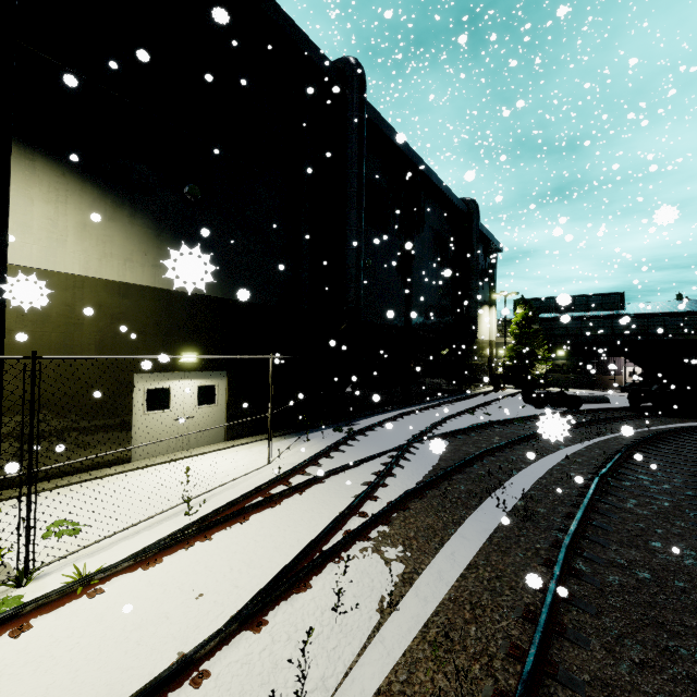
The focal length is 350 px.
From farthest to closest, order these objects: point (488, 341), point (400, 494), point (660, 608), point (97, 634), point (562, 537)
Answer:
point (488, 341) > point (400, 494) > point (562, 537) > point (660, 608) > point (97, 634)

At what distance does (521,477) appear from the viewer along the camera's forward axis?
9.43 m

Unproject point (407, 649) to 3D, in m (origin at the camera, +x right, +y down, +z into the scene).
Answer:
(0.65, 3.29, 3.80)

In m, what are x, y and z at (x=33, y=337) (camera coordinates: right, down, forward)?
(-7.27, -0.26, 8.04)

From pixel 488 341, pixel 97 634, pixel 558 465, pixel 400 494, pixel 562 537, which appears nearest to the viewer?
pixel 97 634

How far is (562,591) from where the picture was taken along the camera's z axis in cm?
433

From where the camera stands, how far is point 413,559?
5.42 metres

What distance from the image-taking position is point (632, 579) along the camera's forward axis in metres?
4.92

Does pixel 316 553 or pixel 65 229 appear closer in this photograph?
pixel 316 553

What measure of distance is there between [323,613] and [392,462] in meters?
5.20

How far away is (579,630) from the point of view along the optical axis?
397 cm

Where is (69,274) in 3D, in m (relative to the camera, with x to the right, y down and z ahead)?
(-6.86, -1.81, 8.56)

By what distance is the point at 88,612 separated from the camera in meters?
4.02

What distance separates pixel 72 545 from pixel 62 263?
6.43 metres

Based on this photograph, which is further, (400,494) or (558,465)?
(558,465)

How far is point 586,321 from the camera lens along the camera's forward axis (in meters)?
36.4

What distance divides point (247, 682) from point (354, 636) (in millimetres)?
1202

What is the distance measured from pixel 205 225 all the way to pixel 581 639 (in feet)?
41.8

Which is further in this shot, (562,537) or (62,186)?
(62,186)

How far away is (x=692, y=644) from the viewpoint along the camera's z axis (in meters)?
3.82

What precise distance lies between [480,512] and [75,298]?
35.2 ft

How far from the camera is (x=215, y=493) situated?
7.70 metres

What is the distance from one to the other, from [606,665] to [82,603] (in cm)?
580
